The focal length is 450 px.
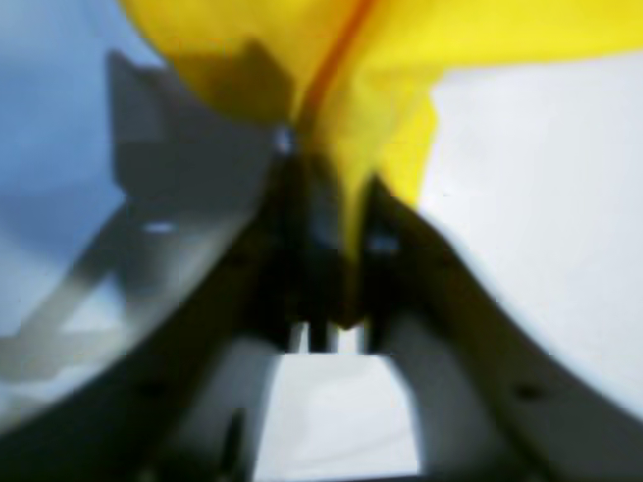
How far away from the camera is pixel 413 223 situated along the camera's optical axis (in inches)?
3.53

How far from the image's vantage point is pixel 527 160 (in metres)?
0.130

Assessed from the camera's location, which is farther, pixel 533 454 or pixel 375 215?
pixel 375 215

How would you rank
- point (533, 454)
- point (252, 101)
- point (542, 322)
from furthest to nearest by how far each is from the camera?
point (542, 322)
point (252, 101)
point (533, 454)

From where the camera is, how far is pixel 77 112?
10.6cm

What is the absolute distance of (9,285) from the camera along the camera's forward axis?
0.123m

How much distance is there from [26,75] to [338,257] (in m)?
0.079

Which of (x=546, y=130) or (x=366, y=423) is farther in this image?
(x=366, y=423)

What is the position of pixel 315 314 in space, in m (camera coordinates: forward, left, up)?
(0.094, 0.001, -0.015)

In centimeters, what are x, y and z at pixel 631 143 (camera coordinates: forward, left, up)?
(13.4, -9.6, 3.0)

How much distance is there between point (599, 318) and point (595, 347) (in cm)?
1.6

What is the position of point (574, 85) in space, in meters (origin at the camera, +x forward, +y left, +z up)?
(0.122, -0.070, 0.043)

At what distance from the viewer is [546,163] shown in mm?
132

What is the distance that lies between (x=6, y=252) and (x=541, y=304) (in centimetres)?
16.7

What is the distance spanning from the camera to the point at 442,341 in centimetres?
6.6

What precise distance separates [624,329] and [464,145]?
0.117m

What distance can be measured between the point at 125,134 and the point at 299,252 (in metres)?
0.055

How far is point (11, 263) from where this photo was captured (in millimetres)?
120

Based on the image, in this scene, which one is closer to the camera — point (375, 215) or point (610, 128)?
point (375, 215)

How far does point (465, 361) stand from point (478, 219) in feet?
0.280

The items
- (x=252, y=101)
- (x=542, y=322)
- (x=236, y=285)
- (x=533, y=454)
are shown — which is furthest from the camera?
(x=542, y=322)

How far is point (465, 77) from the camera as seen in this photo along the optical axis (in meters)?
0.113

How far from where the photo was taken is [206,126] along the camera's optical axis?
0.112m
